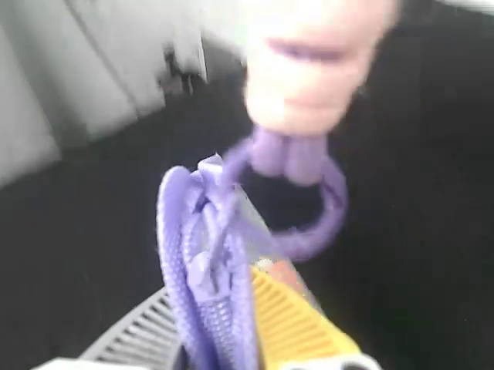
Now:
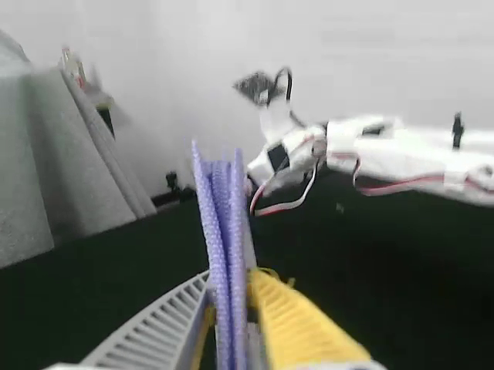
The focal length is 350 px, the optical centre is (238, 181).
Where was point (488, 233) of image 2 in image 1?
out of view
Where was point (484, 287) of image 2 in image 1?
out of view
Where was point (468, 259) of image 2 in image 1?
out of view
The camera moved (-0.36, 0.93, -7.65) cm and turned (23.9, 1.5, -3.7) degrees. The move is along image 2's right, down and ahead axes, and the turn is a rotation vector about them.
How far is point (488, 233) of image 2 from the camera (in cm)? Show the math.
In image 1: out of view, so can't triangulate
Depth ~ 48.0 cm
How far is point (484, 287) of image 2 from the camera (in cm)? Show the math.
In image 1: out of view, so can't triangulate
Depth ~ 39.4 cm
